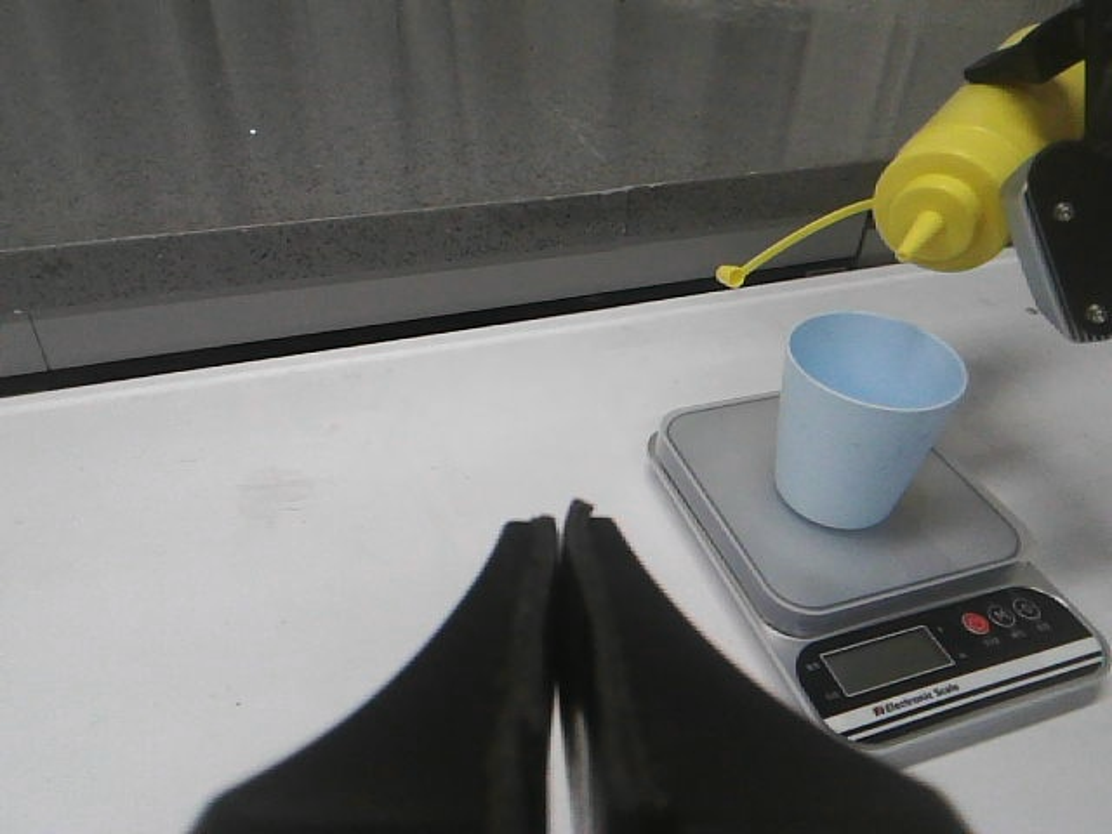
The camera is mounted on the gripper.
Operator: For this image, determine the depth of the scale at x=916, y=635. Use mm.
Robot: The scale at x=916, y=635 sits about 380 millimetres away.
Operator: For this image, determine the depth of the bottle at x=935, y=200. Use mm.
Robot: The bottle at x=935, y=200 sits about 368 millimetres away.
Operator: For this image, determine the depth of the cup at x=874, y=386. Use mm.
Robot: The cup at x=874, y=386 sits about 418 millimetres away.
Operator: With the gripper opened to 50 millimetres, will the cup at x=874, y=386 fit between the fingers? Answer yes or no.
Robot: No.
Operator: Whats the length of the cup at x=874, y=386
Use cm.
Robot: Around 10.2 centimetres, longest side.
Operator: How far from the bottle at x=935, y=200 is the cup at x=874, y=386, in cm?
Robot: Somewhere around 9.5 centimetres.
